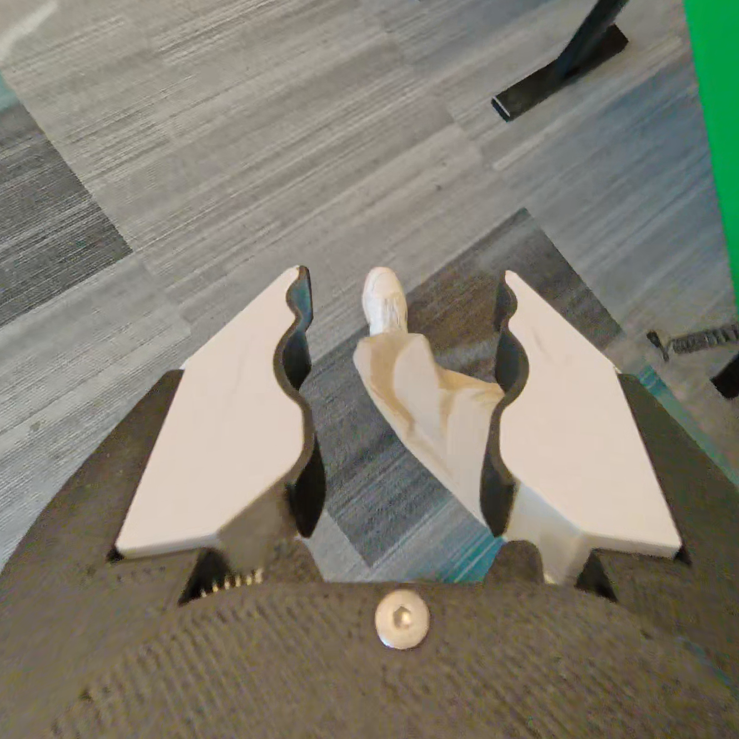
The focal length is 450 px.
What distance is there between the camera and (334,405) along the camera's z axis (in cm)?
112.0

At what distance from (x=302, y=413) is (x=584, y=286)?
1.325 m

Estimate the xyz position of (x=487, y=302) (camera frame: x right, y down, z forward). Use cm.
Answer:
(33.0, -18.8, 118.2)

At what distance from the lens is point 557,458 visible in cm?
7.4

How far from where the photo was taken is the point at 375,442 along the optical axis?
1.123m

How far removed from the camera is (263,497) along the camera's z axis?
0.236 ft

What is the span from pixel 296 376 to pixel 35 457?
3.855 ft

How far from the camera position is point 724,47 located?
16.9 centimetres

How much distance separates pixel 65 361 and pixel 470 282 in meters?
0.975

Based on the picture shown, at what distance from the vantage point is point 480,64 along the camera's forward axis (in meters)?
1.239

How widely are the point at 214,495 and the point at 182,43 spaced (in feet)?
4.826

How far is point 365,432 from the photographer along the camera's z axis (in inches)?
44.17

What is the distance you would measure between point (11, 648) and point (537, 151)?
1.473 m

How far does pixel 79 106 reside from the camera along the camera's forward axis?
3.622 feet

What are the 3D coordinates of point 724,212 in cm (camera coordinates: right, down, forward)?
(16.8, -7.4, 18.8)

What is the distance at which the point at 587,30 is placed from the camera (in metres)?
1.077

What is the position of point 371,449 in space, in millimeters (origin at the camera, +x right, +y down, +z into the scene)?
(14, 185, 1120)

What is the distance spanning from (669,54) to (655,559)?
1956mm
